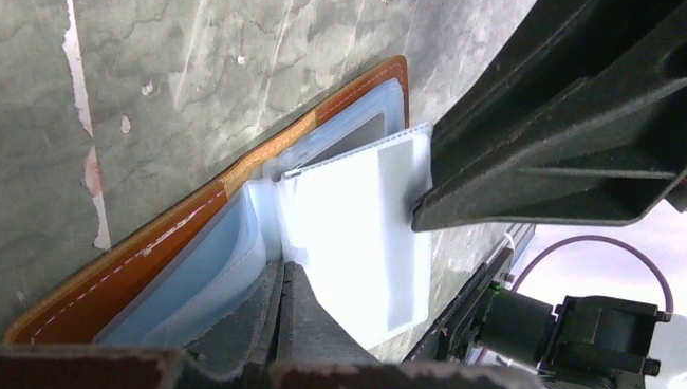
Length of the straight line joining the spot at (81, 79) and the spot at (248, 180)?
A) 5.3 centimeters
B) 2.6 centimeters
A
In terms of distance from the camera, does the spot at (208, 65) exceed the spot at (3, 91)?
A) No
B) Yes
B
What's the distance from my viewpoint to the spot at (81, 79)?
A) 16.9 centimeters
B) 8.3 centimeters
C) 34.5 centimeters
B
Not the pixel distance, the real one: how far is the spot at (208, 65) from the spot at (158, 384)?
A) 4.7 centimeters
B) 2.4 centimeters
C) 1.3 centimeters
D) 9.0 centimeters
D
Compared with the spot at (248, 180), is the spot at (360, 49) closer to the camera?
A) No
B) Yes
A
